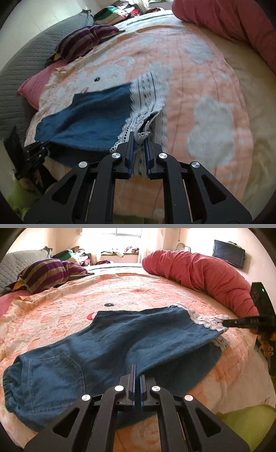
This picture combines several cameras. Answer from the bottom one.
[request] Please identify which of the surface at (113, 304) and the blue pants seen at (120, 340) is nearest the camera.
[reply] The blue pants seen at (120, 340)
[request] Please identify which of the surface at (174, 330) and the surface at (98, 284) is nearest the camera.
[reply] The surface at (174, 330)
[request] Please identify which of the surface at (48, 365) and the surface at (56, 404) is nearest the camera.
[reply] The surface at (56, 404)
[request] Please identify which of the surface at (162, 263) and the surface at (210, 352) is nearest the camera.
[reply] The surface at (210, 352)
